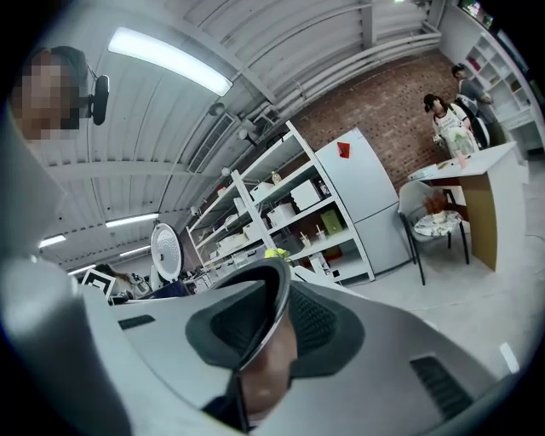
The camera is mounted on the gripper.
1. What's the camera depth reading for the point at (197, 266)?
about 3.90 m
2. how far the point at (205, 264) from the point at (345, 234)
about 2.70 m
3. distance from camera to the point at (205, 264)?
about 2.48 m
